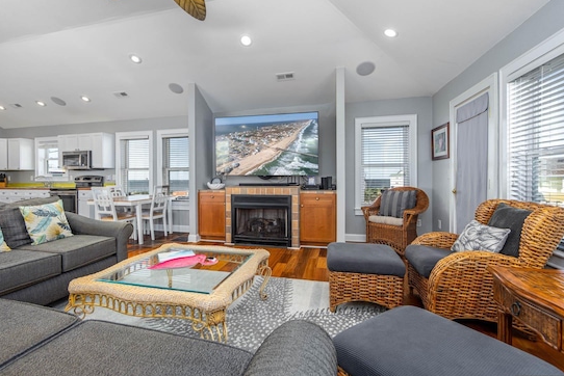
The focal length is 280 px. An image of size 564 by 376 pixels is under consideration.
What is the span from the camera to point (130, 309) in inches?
66.2

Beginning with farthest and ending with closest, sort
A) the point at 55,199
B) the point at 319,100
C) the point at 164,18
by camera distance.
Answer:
the point at 319,100 > the point at 164,18 > the point at 55,199

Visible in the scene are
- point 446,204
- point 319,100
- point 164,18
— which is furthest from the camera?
point 319,100

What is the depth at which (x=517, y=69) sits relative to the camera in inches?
96.0

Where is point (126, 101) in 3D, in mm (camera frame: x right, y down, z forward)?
(-2962, -1651, 5020)

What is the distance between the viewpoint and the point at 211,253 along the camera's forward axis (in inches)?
98.4

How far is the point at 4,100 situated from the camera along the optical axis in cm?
527

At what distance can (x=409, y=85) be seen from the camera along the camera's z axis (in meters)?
4.24

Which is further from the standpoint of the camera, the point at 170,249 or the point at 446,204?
the point at 446,204

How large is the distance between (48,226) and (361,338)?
2.91m

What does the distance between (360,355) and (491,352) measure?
44 centimetres

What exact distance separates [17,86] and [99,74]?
200cm

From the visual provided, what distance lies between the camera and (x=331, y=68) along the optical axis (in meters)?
4.04

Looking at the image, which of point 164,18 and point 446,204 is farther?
point 446,204

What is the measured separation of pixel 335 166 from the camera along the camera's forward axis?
4.85m

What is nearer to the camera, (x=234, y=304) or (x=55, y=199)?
(x=234, y=304)

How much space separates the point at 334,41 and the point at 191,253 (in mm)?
3122

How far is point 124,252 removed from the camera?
112 inches

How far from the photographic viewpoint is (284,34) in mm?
3480

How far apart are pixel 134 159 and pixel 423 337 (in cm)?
600

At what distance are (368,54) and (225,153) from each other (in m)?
2.66

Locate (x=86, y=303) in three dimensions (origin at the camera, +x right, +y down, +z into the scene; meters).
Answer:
(-1.27, 0.75, 1.74)

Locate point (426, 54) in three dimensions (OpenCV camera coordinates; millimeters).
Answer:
(1718, -1610, 3395)
